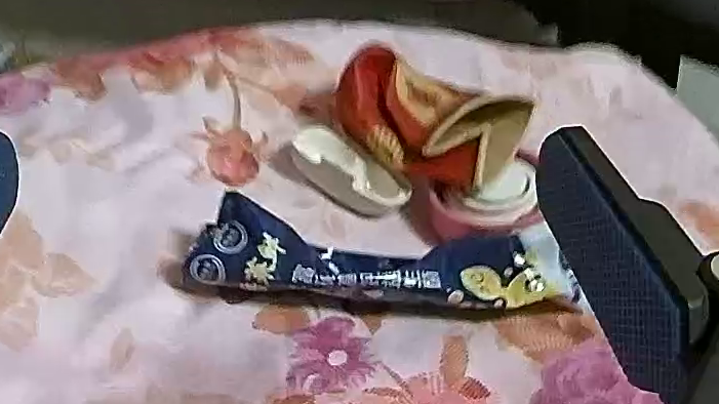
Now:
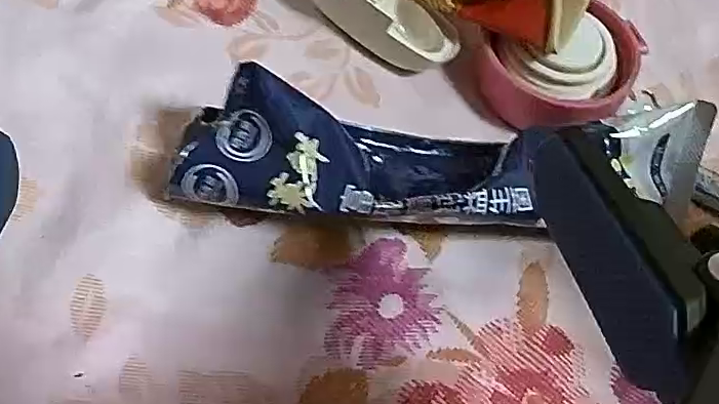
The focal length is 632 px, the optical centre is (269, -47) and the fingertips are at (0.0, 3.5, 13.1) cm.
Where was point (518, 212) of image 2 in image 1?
[431, 289]
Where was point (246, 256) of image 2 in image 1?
[235, 323]
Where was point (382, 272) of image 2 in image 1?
[332, 336]
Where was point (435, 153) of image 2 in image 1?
[383, 264]
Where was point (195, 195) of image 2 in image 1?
[198, 277]
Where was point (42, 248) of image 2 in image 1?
[91, 313]
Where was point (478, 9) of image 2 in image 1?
[423, 166]
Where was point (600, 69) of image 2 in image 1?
[523, 199]
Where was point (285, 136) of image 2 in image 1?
[257, 236]
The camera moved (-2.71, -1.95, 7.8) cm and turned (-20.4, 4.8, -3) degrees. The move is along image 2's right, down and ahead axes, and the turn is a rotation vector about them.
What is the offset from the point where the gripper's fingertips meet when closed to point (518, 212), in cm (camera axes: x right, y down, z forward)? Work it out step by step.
Match in image 1: (431, 289)
Lens distortion: too large to triangulate
Estimated depth: about 13.2 cm
Right of the camera: about 5.9 cm
Down from the camera: about 6.1 cm
From the fingertips = (right, down, depth) - fingertips = (5.9, 6.1, 13.2) - (0.0, 3.5, 13.1) = (5.9, 2.6, 0.1) cm
Would the fingertips close on that exact spot? no
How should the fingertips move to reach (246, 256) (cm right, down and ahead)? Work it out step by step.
Match in image 1: (235, 323)
Lens distortion: too large to triangulate
Estimated depth: about 13.3 cm
Right of the camera: about -0.5 cm
Down from the camera: about 7.0 cm
From the fingertips = (right, down, depth) - fingertips = (-0.5, 7.0, 13.3) - (0.0, 3.5, 13.1) = (-0.5, 3.5, 0.2) cm
Would the fingertips close on that exact spot? no
